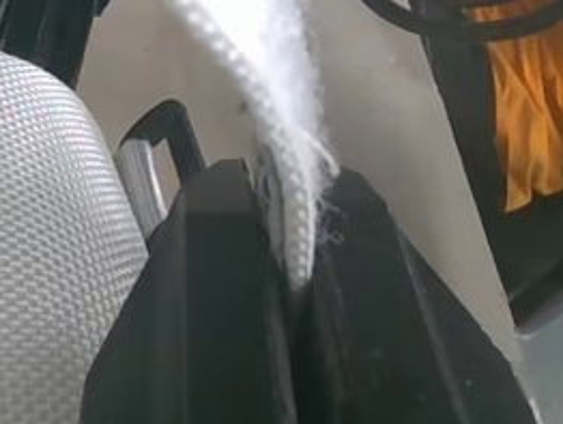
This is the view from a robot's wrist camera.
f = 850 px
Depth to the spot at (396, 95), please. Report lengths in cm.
32.7 centimetres
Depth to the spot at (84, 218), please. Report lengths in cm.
11.3 centimetres
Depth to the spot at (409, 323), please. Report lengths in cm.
6.7 centimetres
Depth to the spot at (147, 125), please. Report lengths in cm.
14.7 centimetres
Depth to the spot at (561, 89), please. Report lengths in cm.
101.2 centimetres
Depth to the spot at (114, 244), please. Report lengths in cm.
11.3 centimetres
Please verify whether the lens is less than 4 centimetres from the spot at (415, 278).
No
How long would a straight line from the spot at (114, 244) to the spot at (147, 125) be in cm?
3.9 centimetres
